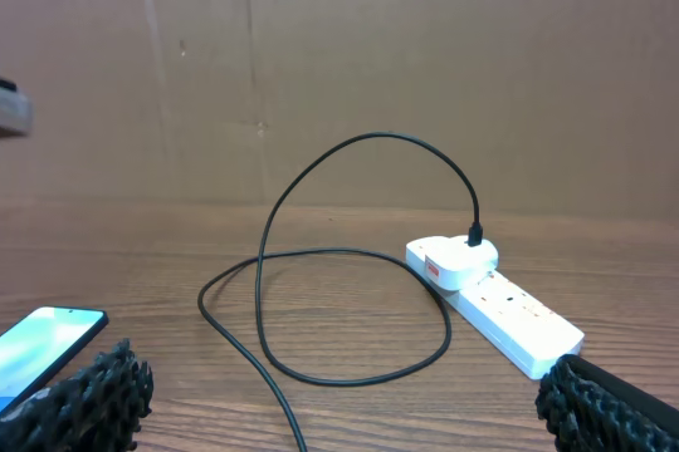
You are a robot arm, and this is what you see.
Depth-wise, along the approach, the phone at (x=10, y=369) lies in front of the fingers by 172 mm.
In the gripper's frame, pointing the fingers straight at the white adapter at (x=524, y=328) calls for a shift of 144 mm to the right and 154 mm down.
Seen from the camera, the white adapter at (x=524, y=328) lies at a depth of 347 mm.
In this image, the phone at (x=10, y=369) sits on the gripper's left.
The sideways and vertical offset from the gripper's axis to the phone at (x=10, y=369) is 278 mm to the left and 170 mm down.
